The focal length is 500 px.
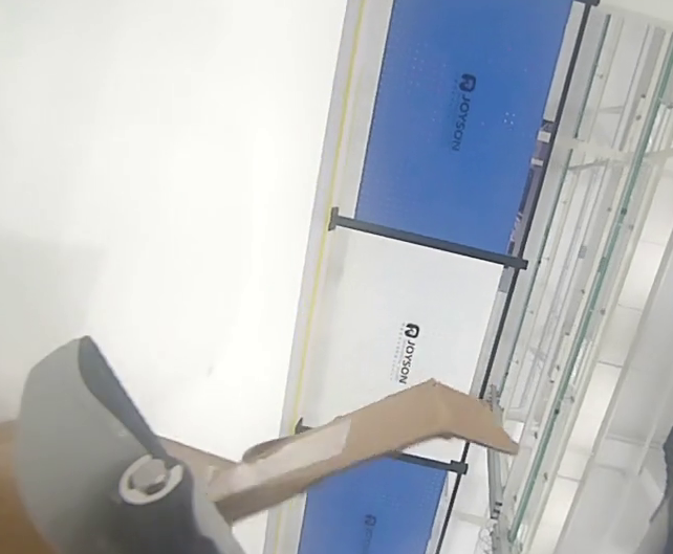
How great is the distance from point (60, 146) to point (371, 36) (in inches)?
125.85

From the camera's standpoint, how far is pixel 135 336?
0.874 ft

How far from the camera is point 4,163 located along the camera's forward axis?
0.178 metres

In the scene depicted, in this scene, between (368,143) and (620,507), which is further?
(620,507)

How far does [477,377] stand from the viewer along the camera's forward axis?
10.502 ft

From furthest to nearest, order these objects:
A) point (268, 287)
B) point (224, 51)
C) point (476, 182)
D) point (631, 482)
point (631, 482), point (476, 182), point (268, 287), point (224, 51)

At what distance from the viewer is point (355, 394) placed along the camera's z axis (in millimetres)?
3435

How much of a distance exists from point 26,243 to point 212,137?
0.425ft

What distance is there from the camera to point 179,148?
10.62 inches

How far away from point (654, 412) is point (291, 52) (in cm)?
519.7

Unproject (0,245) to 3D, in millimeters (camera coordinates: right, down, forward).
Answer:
(-106, -9, 182)

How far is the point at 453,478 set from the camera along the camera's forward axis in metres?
3.342

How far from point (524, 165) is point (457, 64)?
0.681 m

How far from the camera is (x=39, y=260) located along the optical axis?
19.9 cm

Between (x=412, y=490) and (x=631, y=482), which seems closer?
(x=412, y=490)

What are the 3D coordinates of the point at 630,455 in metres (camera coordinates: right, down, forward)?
(2.966, 1.794, 4.504)

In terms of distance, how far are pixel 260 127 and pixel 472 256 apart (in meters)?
2.842

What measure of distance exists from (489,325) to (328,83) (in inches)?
112.35

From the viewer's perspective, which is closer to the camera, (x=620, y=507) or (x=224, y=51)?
(x=224, y=51)

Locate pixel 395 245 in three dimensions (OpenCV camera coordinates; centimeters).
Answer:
(37.2, -19.8, 320.5)

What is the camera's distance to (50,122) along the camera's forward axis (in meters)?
0.192

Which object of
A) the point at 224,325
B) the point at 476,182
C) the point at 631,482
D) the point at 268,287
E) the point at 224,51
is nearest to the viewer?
the point at 224,51

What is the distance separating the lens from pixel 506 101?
112.68 inches
